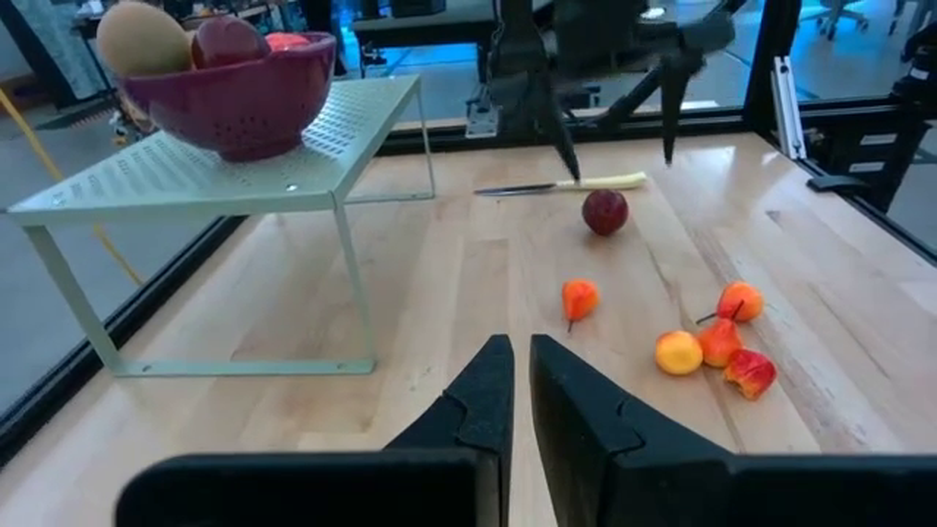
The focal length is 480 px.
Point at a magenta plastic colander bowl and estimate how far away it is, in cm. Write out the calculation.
Position in the image: (239, 109)
Opposite edges: (160, 127), (329, 84)
Size in the image = √((329 - 160)² + (127 - 84)²) = 174 px
Actual size ≈ 11.3 cm
Distance from the camera = focal length · actual size / size in the image = 480 · 11.3 / 174 = 31.2 cm
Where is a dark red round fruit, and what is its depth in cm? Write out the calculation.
Position in the image: (603, 205)
Opposite edges: (583, 212), (627, 212)
Size in the image = 627 - 583 = 44 px
Actual size ≈ 4.4 cm
Distance from the camera = focal length · actual size / size in the image = 480 · 4.4 / 44 = 48.0 cm
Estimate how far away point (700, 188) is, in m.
0.58
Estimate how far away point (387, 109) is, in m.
0.44
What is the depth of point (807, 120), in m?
0.71
